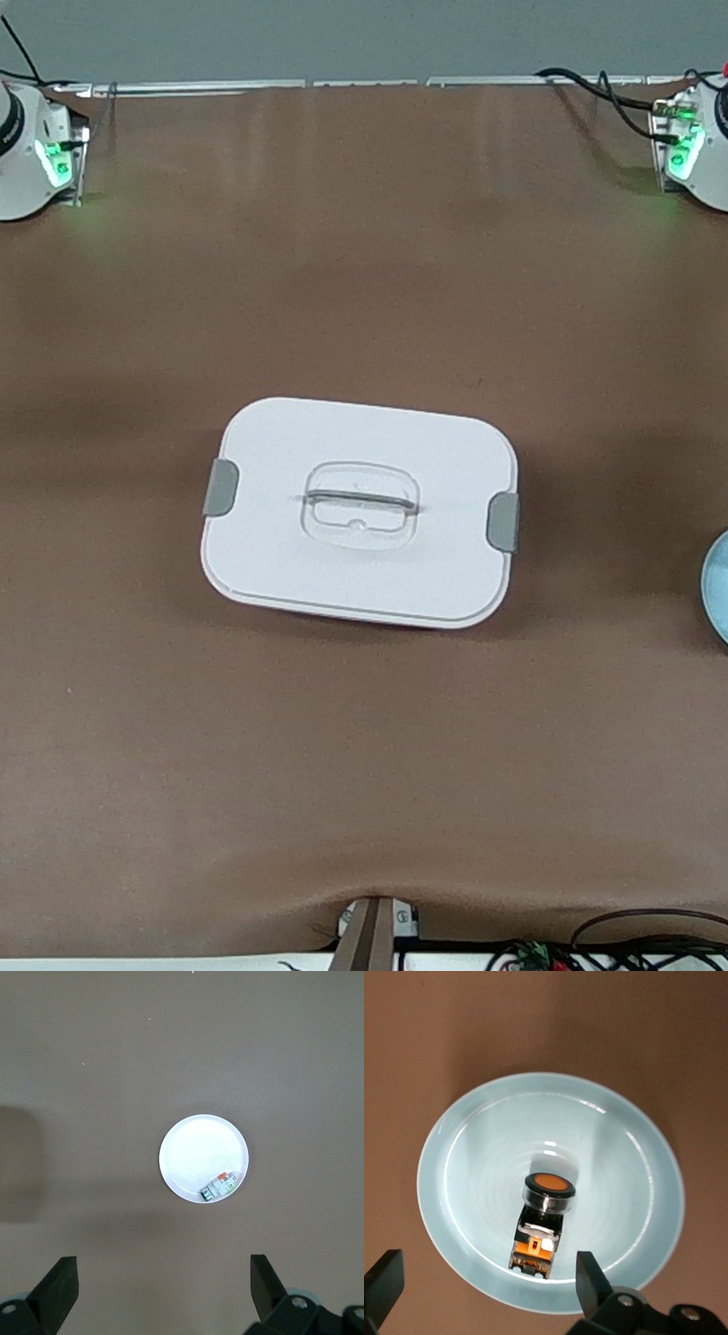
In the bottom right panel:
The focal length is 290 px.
I need to know which of the orange switch at column 541, row 1222 and the pale blue plate at column 476, row 1199 is closer to the gripper fingertips. Answer in a sentence.
Answer: Measured against the orange switch at column 541, row 1222 and the pale blue plate at column 476, row 1199, the gripper tips sit closer to the orange switch.
